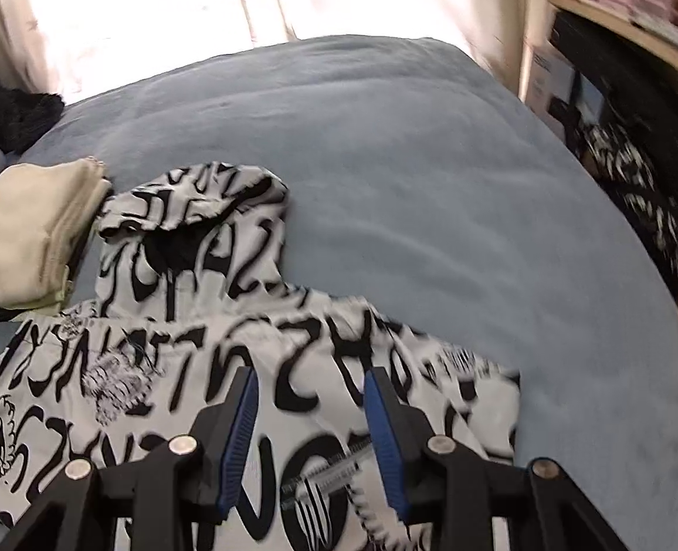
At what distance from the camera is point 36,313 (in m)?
0.373

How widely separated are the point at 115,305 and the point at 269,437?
0.862 feet

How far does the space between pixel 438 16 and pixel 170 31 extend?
2.991ft

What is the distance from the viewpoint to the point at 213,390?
31.6 cm

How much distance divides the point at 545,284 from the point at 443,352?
166mm

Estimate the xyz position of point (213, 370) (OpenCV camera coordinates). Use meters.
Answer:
(-0.122, 0.094, 0.328)

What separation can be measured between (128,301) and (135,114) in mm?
664

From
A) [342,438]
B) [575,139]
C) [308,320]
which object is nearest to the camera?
[342,438]

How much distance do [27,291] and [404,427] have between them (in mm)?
539

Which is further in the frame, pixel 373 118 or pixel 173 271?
pixel 373 118

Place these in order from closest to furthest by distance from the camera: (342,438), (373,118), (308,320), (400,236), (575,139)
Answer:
1. (342,438)
2. (308,320)
3. (400,236)
4. (373,118)
5. (575,139)

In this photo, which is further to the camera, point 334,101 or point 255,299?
point 334,101

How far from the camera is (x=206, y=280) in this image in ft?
1.332

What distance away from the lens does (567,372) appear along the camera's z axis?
0.313 metres

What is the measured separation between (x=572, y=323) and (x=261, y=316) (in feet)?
1.160

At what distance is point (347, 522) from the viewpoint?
0.789 ft

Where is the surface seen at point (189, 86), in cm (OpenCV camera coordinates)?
(-40.3, -52.7, 82.7)

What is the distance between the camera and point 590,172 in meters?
0.722

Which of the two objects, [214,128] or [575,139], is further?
[575,139]

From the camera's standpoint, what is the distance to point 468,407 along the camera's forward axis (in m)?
0.298

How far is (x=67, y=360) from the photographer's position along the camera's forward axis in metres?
0.329

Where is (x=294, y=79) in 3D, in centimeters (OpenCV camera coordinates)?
(-9.8, -47.1, 76.3)

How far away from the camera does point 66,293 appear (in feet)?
1.370
